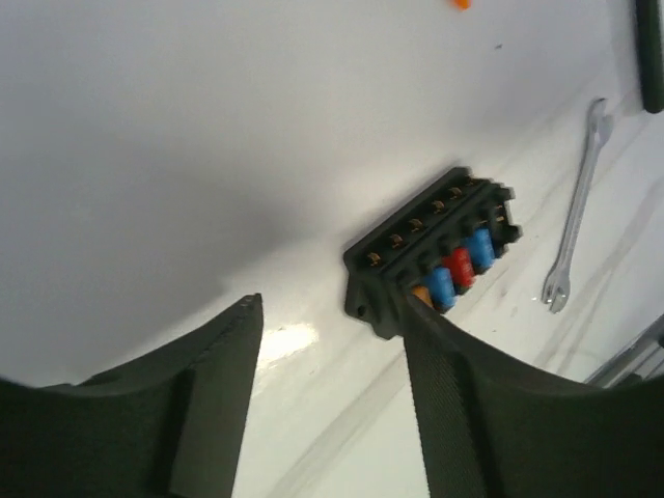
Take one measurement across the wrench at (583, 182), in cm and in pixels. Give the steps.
True size ≈ 17.2 cm
Endpoints: (551, 311), (605, 100)
Apparent size = sqrt((605 - 551)^2 + (311 - 100)^2) = 218 px
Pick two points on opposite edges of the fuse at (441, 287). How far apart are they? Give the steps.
True size ≈ 2.0 cm
Endpoints: (435, 268), (447, 307)
Apparent size = sqrt((447 - 435)^2 + (307 - 268)^2) = 41 px
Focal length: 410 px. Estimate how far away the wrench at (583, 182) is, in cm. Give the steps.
Distance from the camera = focal length * true size / apparent size = 410 * 17.2 / 218 = 32.3 cm
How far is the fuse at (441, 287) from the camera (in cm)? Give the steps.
Distance from the camera = focal length * true size / apparent size = 410 * 2.0 / 41 = 20.0 cm
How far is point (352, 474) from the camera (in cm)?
21.5
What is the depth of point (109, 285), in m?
0.132
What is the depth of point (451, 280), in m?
0.196
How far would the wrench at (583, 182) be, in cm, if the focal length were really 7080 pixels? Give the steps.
Distance from the camera = focal length * true size / apparent size = 7080 * 17.2 / 218 = 558.6 cm
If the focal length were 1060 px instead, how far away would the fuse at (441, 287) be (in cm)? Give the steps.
Distance from the camera = focal length * true size / apparent size = 1060 * 2.0 / 41 = 51.7 cm
